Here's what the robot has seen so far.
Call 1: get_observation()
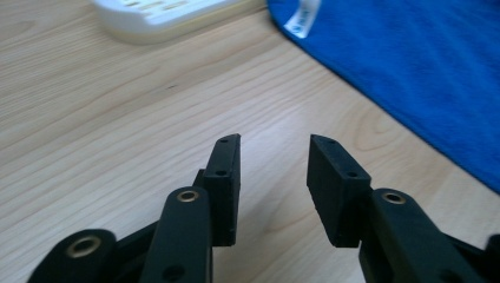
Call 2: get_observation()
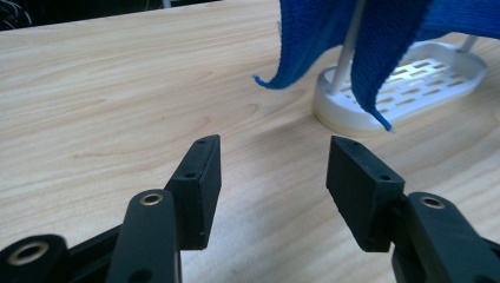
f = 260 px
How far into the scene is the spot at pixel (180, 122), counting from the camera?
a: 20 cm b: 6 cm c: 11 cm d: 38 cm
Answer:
a
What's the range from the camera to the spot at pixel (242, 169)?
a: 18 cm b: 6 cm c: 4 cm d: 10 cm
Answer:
a
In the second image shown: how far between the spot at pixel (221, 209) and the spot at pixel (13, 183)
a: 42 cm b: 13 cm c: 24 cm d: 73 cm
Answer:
b
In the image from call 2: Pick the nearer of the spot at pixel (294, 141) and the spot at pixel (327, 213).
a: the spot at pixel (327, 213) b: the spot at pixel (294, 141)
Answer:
a
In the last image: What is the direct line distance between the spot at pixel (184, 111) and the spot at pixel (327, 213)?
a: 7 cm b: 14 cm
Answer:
b
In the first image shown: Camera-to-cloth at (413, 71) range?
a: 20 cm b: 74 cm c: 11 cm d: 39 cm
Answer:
a
